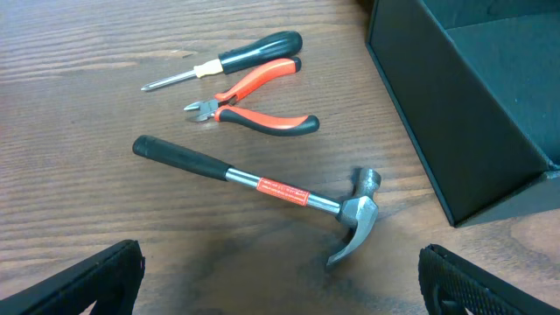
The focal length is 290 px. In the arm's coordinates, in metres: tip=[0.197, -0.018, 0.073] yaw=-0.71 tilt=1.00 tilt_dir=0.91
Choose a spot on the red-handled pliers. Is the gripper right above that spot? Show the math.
Red-handled pliers: pixel (275, 126)
Where the gripper would land: (291, 287)
Error right in the picture ≈ -0.010 m
Error up in the picture ≈ 0.109 m
Picture right, in the arm's axes = (cos(yaw), sin(yaw)) = (cos(-0.71), sin(-0.71)) = (0.758, -0.652)
Picture up, in the arm's axes = (-sin(yaw), cos(yaw)) = (0.652, 0.758)
Move = error right × picture right + error up × picture up = -0.010 × (0.758, -0.652) + 0.109 × (0.652, 0.758) = (0.063, 0.089) m
Target = tip + move = (0.197, -0.018) + (0.063, 0.089) = (0.260, 0.071) m
Length of the move = √(0.063² + 0.089²) = 0.109 m
Lined up (within 0.02 m)? 0.109 ≥ 0.02, so no
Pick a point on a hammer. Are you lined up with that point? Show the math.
Hammer: pixel (354, 211)
Where the gripper would land: (291, 287)
Error right in the picture ≈ 0.040 m
Error up in the picture ≈ 0.041 m
Picture right, in the arm's axes = (cos(yaw), sin(yaw)) = (cos(-0.71), sin(-0.71)) = (0.758, -0.652)
Picture up, in the arm's axes = (-sin(yaw), cos(yaw)) = (0.652, 0.758)
Move = error right × picture right + error up × picture up = 0.040 × (0.758, -0.652) + 0.041 × (0.652, 0.758) = (0.057, 0.005) m
Target = tip + move = (0.197, -0.018) + (0.057, 0.005) = (0.254, -0.013) m
Length of the move = √(0.057² + 0.005²) = 0.057 m
Lined up (within 0.02 m)? 0.057 ≥ 0.02, so no
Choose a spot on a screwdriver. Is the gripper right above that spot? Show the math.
Screwdriver: pixel (281, 44)
Where the gripper would land: (291, 287)
Error right in the picture ≈ -0.005 m
Error up in the picture ≈ 0.195 m
Picture right, in the arm's axes = (cos(yaw), sin(yaw)) = (cos(-0.71), sin(-0.71)) = (0.758, -0.652)
Picture up, in the arm's axes = (-sin(yaw), cos(yaw)) = (0.652, 0.758)
Move = error right × picture right + error up × picture up = -0.005 × (0.758, -0.652) + 0.195 × (0.652, 0.758) = (0.123, 0.151) m
Target = tip + move = (0.197, -0.018) + (0.123, 0.151) = (0.320, 0.133) m
Length of the move = √(0.123² + 0.151²) = 0.195 m
Lined up (within 0.02 m)? 0.195 ≥ 0.02, so no
